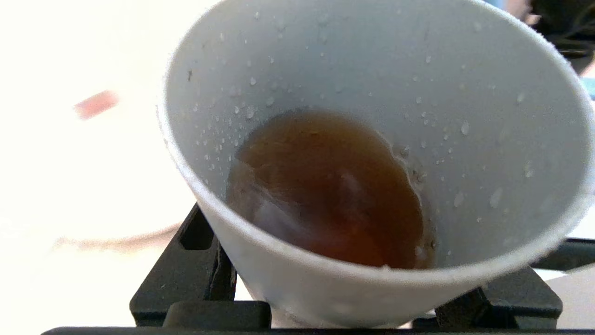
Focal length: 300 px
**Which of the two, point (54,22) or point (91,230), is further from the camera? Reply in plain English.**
Probably point (91,230).

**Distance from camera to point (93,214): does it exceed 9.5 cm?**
yes

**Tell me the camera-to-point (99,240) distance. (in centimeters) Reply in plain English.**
About 22.3 cm.

